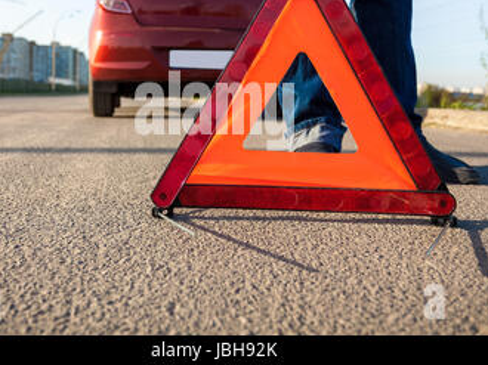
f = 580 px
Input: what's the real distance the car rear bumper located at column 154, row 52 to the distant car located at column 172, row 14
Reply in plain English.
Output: Roughly 0.34 m.
